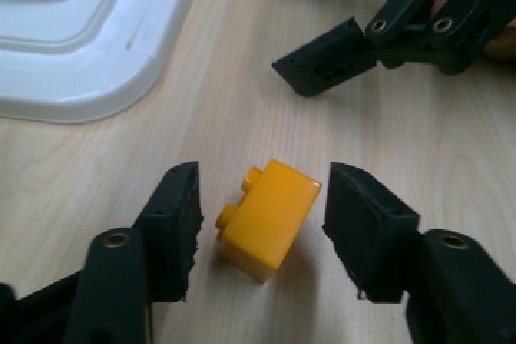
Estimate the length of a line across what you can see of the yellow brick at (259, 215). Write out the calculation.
True size ≈ 2.0 cm
Opposite edges: (238, 204), (296, 235)
Size in pixels = sqrt((296 - 238)^2 + (235 - 204)^2) = 66 px
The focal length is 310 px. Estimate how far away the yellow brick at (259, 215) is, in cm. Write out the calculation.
Distance from the camera = focal length * true size / size in pixels = 310 * 2.0 / 66 = 9.4 cm
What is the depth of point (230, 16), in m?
0.18
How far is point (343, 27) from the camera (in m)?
0.12
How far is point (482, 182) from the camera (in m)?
0.14
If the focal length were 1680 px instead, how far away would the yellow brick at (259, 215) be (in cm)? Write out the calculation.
Distance from the camera = focal length * true size / size in pixels = 1680 * 2.0 / 66 = 50.9 cm
